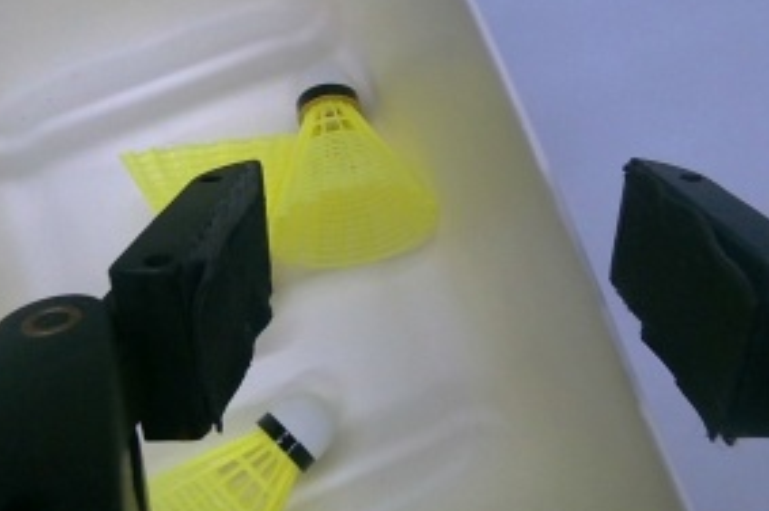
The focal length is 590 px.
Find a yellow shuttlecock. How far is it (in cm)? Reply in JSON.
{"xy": [357, 205], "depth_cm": 22.8}
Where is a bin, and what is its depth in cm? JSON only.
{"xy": [61, 33], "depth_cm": 26.2}
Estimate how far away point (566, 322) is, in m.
0.251
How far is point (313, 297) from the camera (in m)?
0.248
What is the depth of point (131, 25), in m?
0.265
